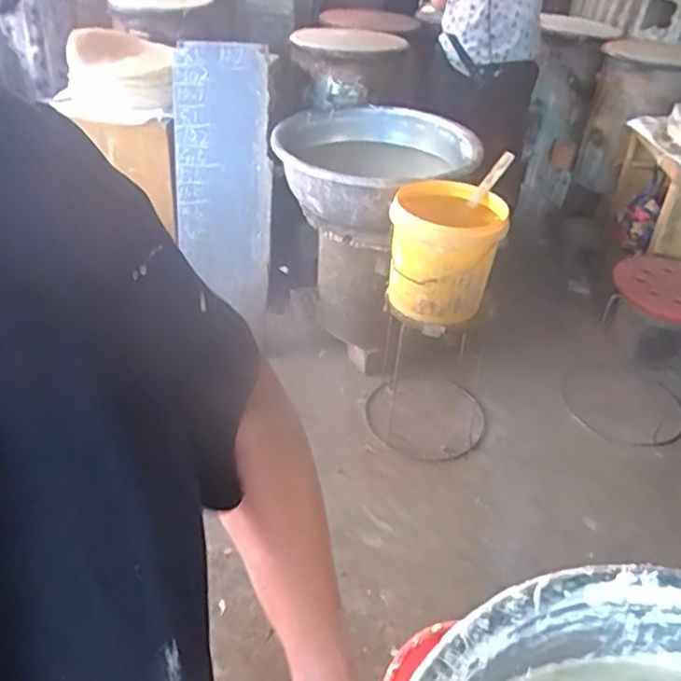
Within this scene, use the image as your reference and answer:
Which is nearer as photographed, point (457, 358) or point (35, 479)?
point (35, 479)

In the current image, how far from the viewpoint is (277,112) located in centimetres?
219.0

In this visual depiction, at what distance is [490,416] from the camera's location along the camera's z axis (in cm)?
185.0

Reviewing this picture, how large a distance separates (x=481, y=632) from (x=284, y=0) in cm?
246.6

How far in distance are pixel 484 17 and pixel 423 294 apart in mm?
1186

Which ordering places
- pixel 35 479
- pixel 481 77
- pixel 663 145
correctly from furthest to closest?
pixel 481 77, pixel 663 145, pixel 35 479

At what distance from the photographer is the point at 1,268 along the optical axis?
204 millimetres

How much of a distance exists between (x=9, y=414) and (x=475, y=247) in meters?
1.251

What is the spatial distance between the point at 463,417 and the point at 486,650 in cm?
128.6

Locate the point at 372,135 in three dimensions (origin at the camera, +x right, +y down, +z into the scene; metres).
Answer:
(0.095, -0.606, 1.892)

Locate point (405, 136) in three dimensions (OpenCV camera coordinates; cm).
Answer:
(19.4, -61.1, 191.5)

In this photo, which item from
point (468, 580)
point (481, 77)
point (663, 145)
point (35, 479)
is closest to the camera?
point (35, 479)

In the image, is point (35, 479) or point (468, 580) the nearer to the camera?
point (35, 479)

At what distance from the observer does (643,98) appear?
2.024 m

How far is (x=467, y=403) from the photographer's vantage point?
1.896 meters

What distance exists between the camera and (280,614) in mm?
395

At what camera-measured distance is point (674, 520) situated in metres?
1.680

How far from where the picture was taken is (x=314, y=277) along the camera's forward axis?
6.647 ft

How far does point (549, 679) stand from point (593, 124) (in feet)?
6.748

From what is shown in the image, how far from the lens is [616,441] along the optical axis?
1.796 metres

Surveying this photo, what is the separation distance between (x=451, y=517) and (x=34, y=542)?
1.462m

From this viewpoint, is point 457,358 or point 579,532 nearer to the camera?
point 579,532

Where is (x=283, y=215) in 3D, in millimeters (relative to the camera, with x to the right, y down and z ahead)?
(-177, -388, 1977)
